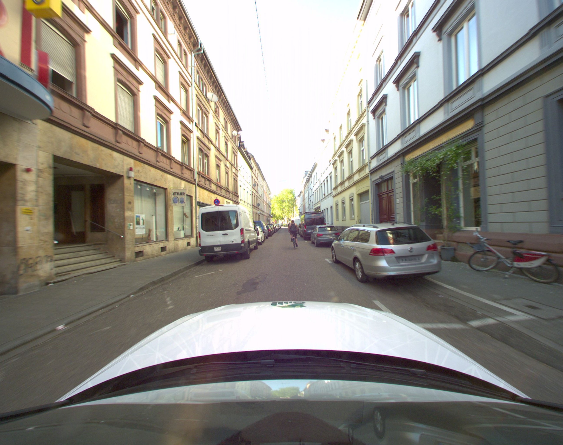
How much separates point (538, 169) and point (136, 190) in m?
13.3

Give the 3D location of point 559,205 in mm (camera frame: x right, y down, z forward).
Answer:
(5660, -333, 4356)

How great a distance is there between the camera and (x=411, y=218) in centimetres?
984

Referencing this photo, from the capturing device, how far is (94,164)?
6.94 metres

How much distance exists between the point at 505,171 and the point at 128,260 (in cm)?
1248

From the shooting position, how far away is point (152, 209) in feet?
36.5

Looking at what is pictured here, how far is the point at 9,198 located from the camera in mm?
4797

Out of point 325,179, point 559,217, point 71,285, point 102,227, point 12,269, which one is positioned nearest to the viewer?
point 559,217

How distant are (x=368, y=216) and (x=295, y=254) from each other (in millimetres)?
7270

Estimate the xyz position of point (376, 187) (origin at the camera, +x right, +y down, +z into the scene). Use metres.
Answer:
(5.68, -2.10, 13.21)

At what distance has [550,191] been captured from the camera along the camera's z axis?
4.47 meters

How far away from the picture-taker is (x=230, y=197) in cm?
2407

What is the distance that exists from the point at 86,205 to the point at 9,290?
431 centimetres

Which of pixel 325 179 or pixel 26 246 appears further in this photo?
pixel 325 179

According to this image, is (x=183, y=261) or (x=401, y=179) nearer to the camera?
(x=183, y=261)

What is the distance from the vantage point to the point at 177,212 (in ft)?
44.6

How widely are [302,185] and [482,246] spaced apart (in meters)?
61.9

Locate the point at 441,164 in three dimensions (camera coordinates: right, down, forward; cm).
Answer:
(530, -190, 713)

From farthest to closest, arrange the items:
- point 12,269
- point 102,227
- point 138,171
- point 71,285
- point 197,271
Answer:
point 138,171, point 102,227, point 197,271, point 71,285, point 12,269

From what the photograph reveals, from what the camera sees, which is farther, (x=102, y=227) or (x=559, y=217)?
(x=102, y=227)

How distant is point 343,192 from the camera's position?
2034 centimetres

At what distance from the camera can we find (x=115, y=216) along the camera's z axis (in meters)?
8.15

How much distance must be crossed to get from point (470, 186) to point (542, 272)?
3.49 m
